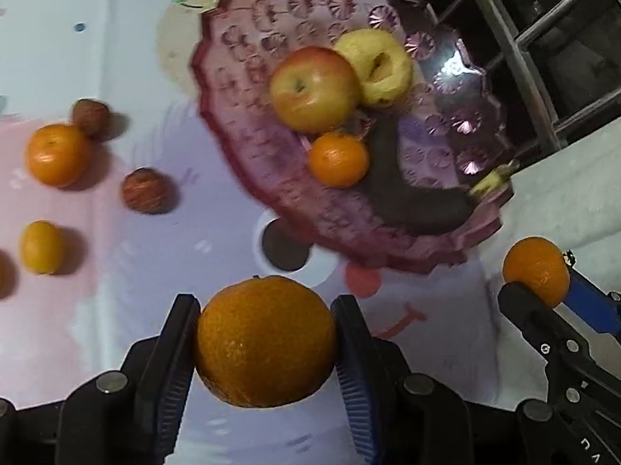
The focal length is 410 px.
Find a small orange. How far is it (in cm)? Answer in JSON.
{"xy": [336, 154], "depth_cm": 28.8}
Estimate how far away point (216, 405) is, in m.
0.25
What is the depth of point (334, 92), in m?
0.28
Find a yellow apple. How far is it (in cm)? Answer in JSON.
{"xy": [380, 62], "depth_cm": 31.0}
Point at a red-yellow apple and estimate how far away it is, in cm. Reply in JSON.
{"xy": [314, 89], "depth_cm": 28.3}
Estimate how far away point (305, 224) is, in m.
0.23
